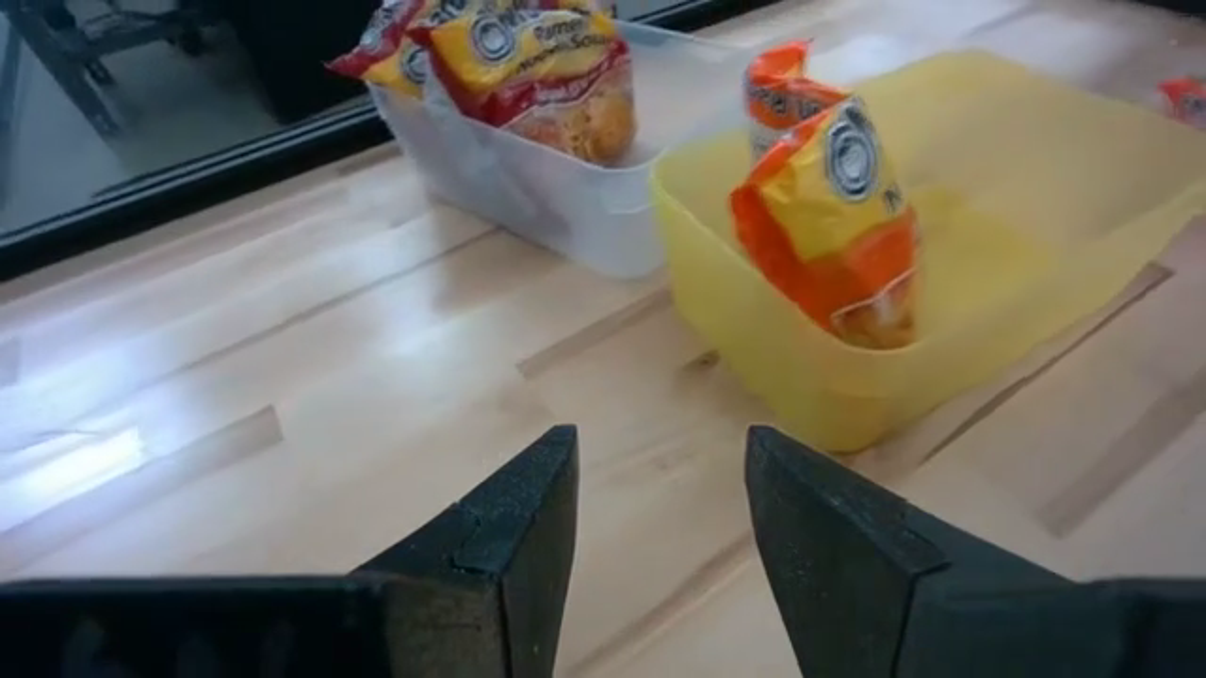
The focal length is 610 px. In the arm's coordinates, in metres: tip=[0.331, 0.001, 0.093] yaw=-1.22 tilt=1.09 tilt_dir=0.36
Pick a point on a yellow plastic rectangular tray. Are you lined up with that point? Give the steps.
Yellow plastic rectangular tray: at (1056, 209)
Spot straight below the gripper: (650, 636)
Gap right in the picture ≈ 0.195 m
Gap up in the picture ≈ 0.174 m
Picture right, in the arm's axes = (cos(yaw), sin(yaw)) = (cos(-1.22), sin(-1.22)) = (0.344, -0.939)
Picture up, in the arm's axes = (-sin(yaw), cos(yaw)) = (0.939, 0.344)
Move = gap right * picture right + gap up * picture up = 0.195 * (0.344, -0.939) + 0.174 * (0.939, 0.344) = (0.230, -0.123) m
Target = tip + move = (0.331, 0.001) + (0.230, -0.123) = (0.561, -0.122) m
Distance to move = sqrt(0.230^2 + (-0.123)^2) = 0.261 m
Lined up (within 0.02 m)? 0.261 >= 0.02, so no
